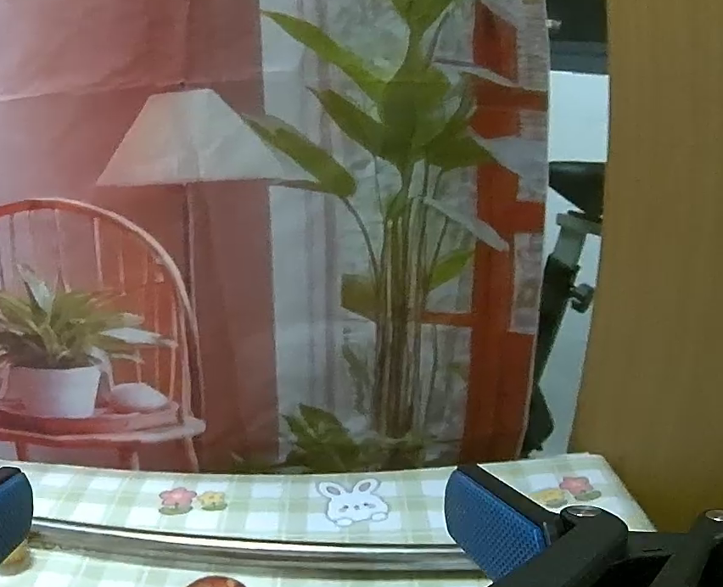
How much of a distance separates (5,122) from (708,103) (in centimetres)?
85.1

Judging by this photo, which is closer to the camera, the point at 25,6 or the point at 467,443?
the point at 25,6

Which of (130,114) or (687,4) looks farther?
(130,114)

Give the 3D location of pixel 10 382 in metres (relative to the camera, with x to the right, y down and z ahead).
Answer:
(-0.522, 0.133, 0.841)

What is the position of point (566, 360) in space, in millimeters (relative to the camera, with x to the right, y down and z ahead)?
(421, 131, 1245)

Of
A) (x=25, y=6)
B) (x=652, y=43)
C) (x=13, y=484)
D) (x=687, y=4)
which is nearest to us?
(x=13, y=484)

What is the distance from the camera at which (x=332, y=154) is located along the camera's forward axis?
812 mm

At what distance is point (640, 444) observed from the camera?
722 mm

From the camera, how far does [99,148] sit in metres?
0.76

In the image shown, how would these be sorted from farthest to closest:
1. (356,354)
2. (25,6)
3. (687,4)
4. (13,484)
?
(356,354), (25,6), (687,4), (13,484)

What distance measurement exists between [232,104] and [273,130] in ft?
0.20

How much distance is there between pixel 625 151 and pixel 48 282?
0.76 meters

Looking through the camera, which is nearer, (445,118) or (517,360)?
(445,118)

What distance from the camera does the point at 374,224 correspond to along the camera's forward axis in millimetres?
850

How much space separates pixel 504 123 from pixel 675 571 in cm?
82.1

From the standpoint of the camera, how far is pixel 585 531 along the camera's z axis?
87 mm

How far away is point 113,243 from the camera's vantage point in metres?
0.80

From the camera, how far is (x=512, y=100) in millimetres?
825

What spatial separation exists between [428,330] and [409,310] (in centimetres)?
4.2

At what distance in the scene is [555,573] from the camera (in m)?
0.08

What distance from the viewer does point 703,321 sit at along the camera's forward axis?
638mm

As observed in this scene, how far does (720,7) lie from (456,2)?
353 mm

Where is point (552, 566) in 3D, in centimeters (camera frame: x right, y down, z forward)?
(2.7, 3.6, 7.8)
